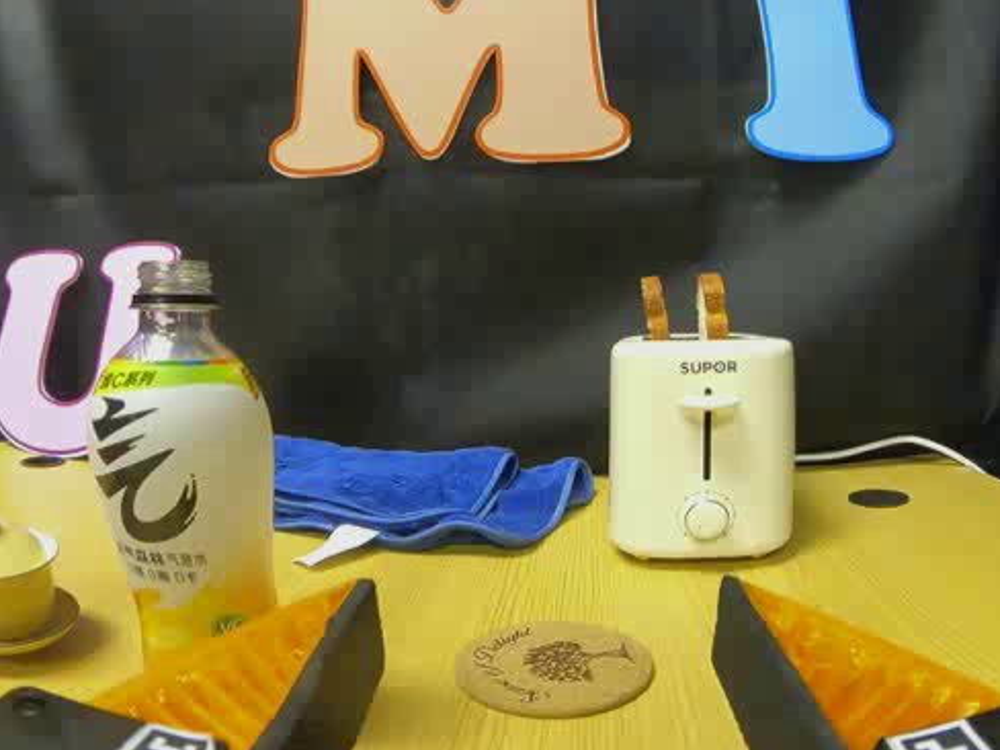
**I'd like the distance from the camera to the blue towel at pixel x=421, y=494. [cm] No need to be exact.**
Approximately 54cm

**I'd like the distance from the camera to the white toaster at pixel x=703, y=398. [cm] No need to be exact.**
Approximately 40cm

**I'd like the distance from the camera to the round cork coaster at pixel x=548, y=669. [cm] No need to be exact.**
Approximately 27cm

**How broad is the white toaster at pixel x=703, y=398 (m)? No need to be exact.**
Approximately 0.12m

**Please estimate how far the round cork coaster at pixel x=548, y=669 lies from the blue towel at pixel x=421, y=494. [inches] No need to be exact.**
Approximately 11in

